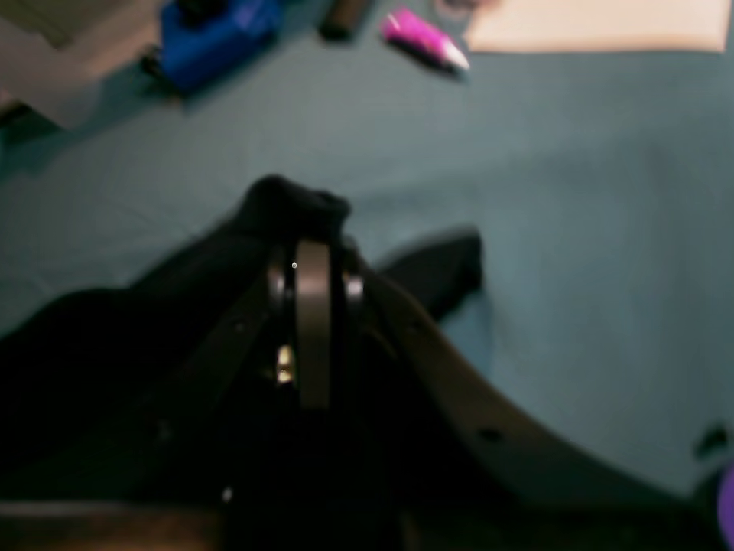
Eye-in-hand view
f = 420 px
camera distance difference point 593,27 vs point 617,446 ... 58mm
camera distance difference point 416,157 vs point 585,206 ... 45mm
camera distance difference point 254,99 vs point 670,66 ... 111mm
